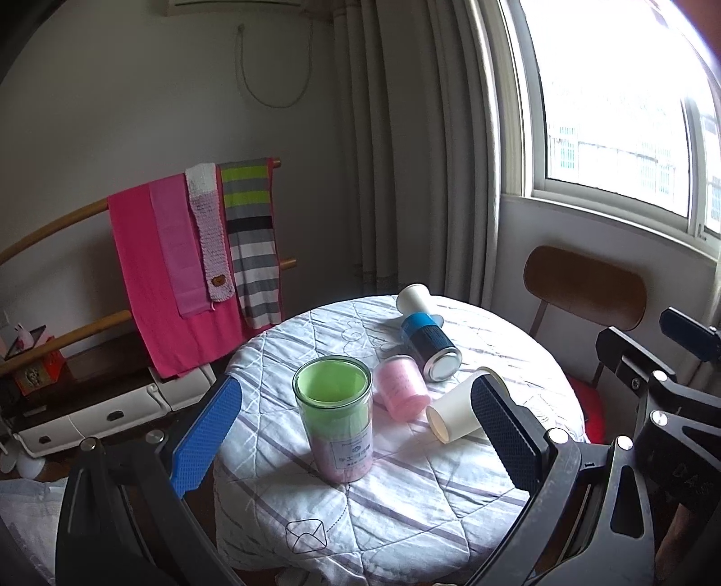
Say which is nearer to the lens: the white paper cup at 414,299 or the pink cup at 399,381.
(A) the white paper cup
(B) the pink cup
(B) the pink cup
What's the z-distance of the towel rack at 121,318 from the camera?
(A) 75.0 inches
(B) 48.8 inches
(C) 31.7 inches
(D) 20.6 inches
(C) 31.7 inches
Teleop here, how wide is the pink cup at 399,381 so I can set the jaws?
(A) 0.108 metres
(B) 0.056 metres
(B) 0.056 metres
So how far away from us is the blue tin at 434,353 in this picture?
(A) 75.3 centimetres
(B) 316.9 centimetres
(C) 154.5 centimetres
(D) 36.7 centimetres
(D) 36.7 centimetres
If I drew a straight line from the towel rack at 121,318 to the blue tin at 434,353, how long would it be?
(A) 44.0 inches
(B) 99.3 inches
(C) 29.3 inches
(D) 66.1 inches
(A) 44.0 inches
